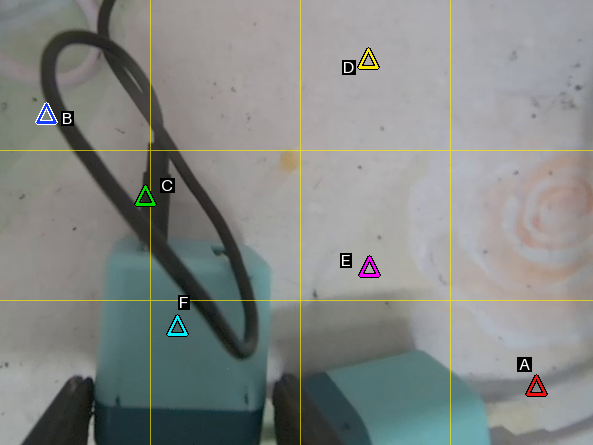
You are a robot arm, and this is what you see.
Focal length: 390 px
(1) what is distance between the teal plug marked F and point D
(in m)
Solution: 0.088 meters
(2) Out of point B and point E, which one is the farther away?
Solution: point E
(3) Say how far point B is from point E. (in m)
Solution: 0.104 meters
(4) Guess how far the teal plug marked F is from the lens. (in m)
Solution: 0.087 meters
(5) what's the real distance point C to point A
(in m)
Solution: 0.138 meters
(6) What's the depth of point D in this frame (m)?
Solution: 0.120 meters
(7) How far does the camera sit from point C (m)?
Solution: 0.096 meters
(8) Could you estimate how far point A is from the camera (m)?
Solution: 0.157 meters
